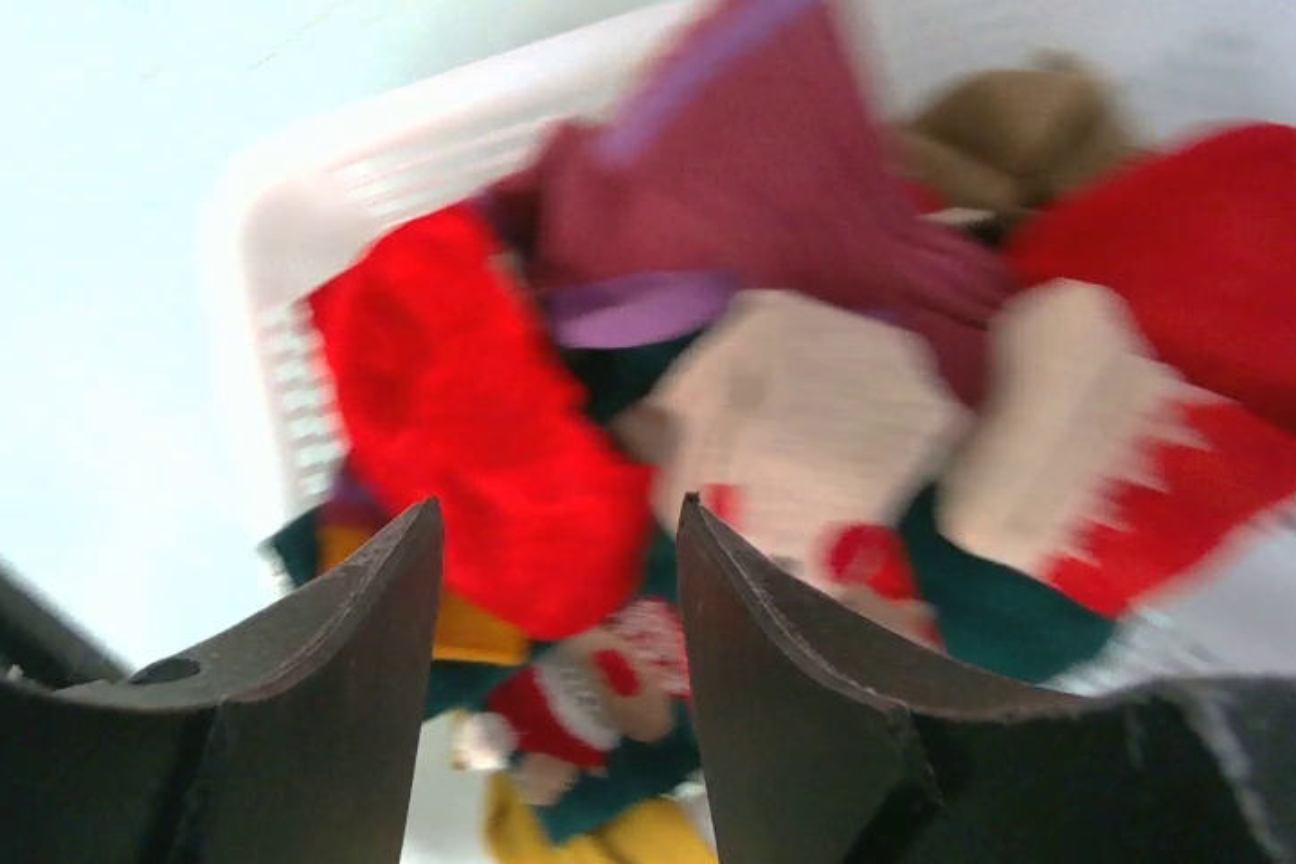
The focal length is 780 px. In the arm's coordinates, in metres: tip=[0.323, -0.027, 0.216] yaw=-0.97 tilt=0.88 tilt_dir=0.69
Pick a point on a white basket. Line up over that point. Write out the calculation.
White basket: pixel (1208, 62)
Spot straight below the gripper: (590, 484)
Error right in the image ~ 0.193 m
Error up in the image ~ 0.132 m
Image right, in the arm's axes = (cos(yaw), sin(yaw)) = (cos(-0.97), sin(-0.97)) = (0.565, -0.825)
Image up, in the arm's axes = (-sin(yaw), cos(yaw)) = (0.825, 0.565)
Move = error right * image right + error up * image up = 0.193 * (0.565, -0.825) + 0.132 * (0.825, 0.565) = (0.218, -0.085) m
Goal = tip + move = (0.323, -0.027) + (0.218, -0.085) = (0.541, -0.112) m
Length of the move = sqrt(0.218**2 + (-0.085)**2) = 0.234 m
Lined up already (within 0.02 m)? 0.234 >= 0.02, so no
